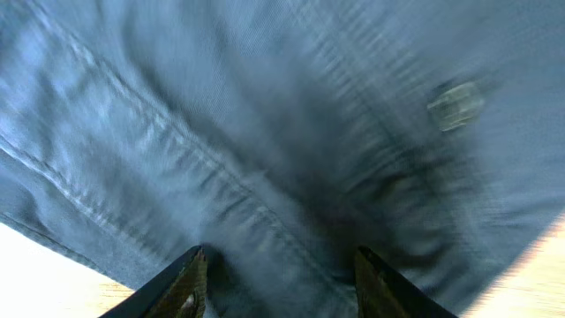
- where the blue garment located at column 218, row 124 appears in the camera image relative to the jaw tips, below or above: Above
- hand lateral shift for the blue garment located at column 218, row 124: Left 2.2 centimetres
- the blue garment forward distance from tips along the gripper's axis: 2.4 centimetres
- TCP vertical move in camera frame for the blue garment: Up
